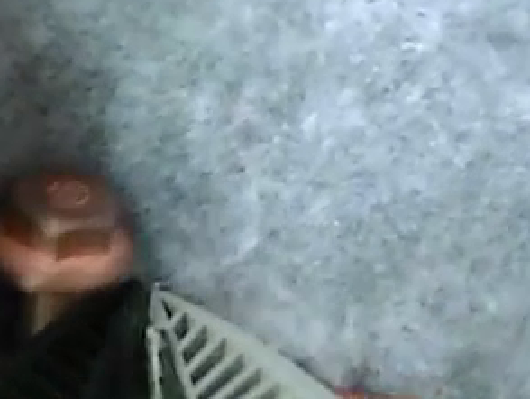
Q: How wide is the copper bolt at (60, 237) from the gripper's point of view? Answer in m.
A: 0.017 meters
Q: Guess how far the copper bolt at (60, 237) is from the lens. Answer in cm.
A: 10.5 centimeters
